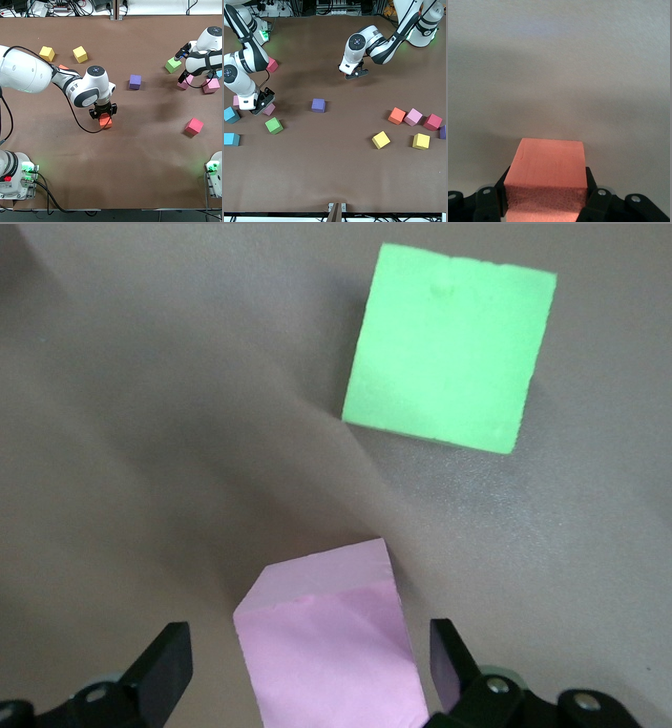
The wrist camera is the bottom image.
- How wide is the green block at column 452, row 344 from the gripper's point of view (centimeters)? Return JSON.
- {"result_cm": 5.9}
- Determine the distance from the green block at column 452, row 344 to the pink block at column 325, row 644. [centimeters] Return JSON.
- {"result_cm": 11.2}
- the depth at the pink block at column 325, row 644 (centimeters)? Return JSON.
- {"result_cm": 14.3}
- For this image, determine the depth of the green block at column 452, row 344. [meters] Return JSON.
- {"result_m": 0.134}
